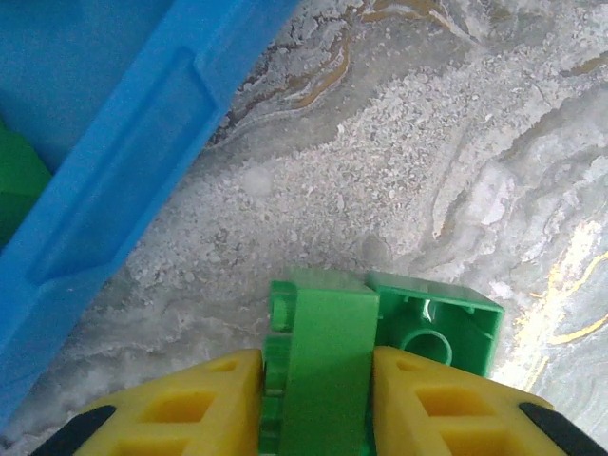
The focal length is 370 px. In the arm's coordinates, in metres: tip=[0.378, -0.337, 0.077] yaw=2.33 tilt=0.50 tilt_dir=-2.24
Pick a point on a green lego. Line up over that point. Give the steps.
Green lego: at (328, 352)
Spot straight below the gripper: (313, 368)
Gap right in the picture ≈ 0.004 m
Gap up in the picture ≈ 0.007 m
Picture right, in the arm's axes = (cos(yaw), sin(yaw)) = (cos(2.33), sin(2.33)) = (-0.688, 0.725)
Picture up, in the arm's axes = (-sin(yaw), cos(yaw)) = (-0.725, -0.688)
Move = gap right × picture right + gap up × picture up = 0.004 × (-0.688, 0.725) + 0.007 × (-0.725, -0.688) = (-0.008, -0.002) m
Target = tip + move = (0.378, -0.337) + (-0.008, -0.002) = (0.370, -0.339) m
Distance to move = √((-0.008)² + (-0.002)²) = 0.008 m
Lined up already (within 0.02 m)? 0.008 < 0.02, so yes
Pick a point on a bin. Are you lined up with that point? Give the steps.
Bin: at (124, 171)
Spot straight below the gripper: (313, 368)
Gap right in the picture ≈ -0.052 m
Gap up in the picture ≈ 0.051 m
Picture right, in the arm's axes = (cos(yaw), sin(yaw)) = (cos(2.33), sin(2.33)) = (-0.688, 0.725)
Picture up, in the arm's axes = (-sin(yaw), cos(yaw)) = (-0.725, -0.688)
Move = gap right × picture right + gap up × picture up = -0.052 × (-0.688, 0.725) + 0.051 × (-0.725, -0.688) = (-0.001, -0.073) m
Target = tip + move = (0.378, -0.337) + (-0.001, -0.073) = (0.377, -0.410) m
Distance to move = √((-0.001)² + (-0.073)²) = 0.073 m
Lined up (within 0.02 m)? 0.073 ≥ 0.02, so no
